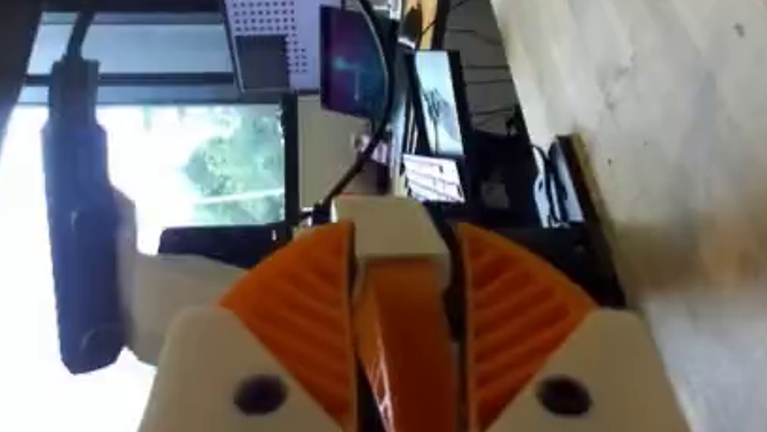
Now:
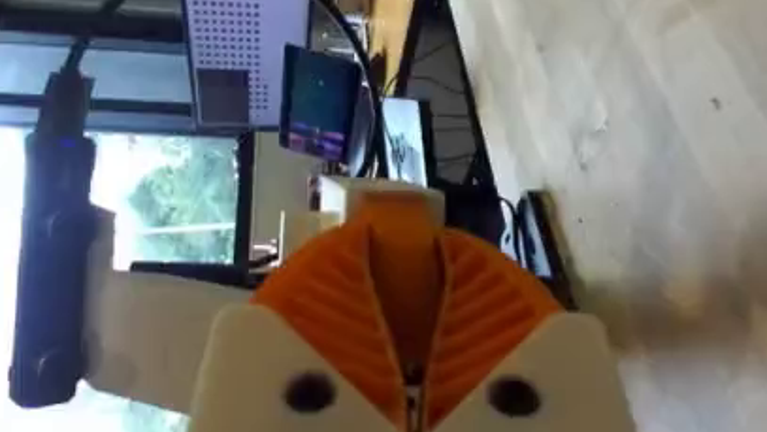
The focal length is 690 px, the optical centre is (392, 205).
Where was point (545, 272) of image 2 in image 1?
[577, 217]
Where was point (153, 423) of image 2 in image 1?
hidden
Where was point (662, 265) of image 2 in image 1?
[691, 201]
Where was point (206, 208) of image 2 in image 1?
[258, 175]
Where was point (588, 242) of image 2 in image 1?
[618, 182]
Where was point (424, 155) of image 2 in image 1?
[457, 109]
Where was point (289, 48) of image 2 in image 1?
[323, 9]
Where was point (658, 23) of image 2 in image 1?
out of view
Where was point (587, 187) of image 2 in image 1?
[615, 127]
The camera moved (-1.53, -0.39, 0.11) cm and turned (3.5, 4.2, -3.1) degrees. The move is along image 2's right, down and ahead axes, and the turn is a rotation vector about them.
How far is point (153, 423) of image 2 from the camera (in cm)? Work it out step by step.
In image 1: hidden, so can't triangulate
Depth by eye ≈ 248.0 cm
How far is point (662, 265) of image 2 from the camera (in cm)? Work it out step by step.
In image 1: (691, 201)
Lens distortion: small
Without the rotation = (691, 201) rotated by (-3.5, -4.2, 3.1) degrees = (632, 257)
Parallax in x = 632 - 662 = -30 px
Pixels from centre = 632 - 392 = 240 px
Depth = (focal length * move right - pixels from centre * move ahead) / parallax = (690 * (-1.53) - 240 * 0.11) / (-30) = (-1055.7 - 26.4) / (-30) = -1082.1 / (-30) = 36.1 cm
